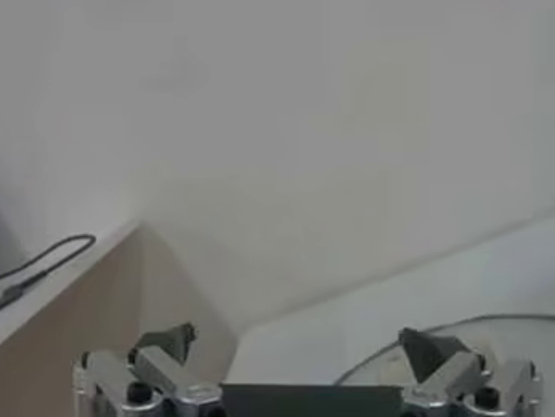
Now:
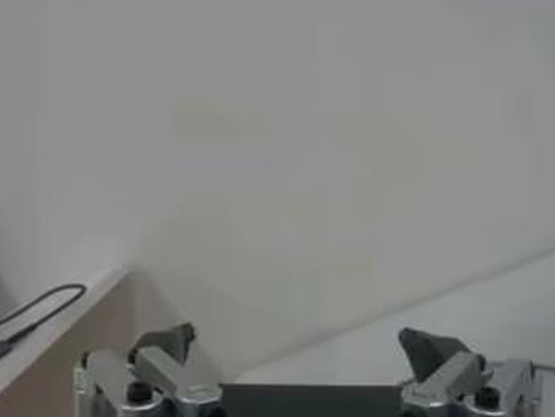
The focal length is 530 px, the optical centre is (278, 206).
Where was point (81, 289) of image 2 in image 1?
[90, 239]
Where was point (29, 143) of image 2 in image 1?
[38, 95]
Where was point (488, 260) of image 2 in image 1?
[498, 217]
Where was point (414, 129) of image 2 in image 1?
[427, 82]
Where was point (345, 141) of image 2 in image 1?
[356, 95]
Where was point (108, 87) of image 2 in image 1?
[117, 38]
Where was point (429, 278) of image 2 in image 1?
[437, 234]
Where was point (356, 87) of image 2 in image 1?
[369, 39]
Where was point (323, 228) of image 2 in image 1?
[332, 183]
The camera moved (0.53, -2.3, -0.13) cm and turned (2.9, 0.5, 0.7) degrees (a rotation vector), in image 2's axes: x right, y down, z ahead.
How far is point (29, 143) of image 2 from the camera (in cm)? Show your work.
In image 1: (38, 95)
Lens distortion: small
Without the rotation = (38, 95) rotated by (-2.9, -0.5, -0.7) degrees = (33, 125)
Disparity in y = 125 - 143 = -18 px
Pixels from centre = 125 - 206 = -81 px
Depth = (focal length × move down - pixels from centre × move ahead) / disparity = (530 × (-2.3) - (-81) × (-0.13)) / (-18) = (-1219 - 10.53) / (-18) = -1229.53 / (-18) = 68.3 cm
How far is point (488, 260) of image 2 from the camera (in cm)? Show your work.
In image 1: (498, 217)
Lens distortion: small
Without the rotation = (498, 217) rotated by (-2.9, -0.5, -0.7) degrees = (493, 241)
Disparity in y = 241 - 260 = -19 px
Pixels from centre = 241 - 206 = 35 px
Depth = (focal length × move down - pixels from centre × move ahead) / disparity = (530 × (-2.3) - 35 × (-0.13)) / (-19) = (-1219 - (-4.55)) / (-19) = -1214.45 / (-19) = 63.9 cm
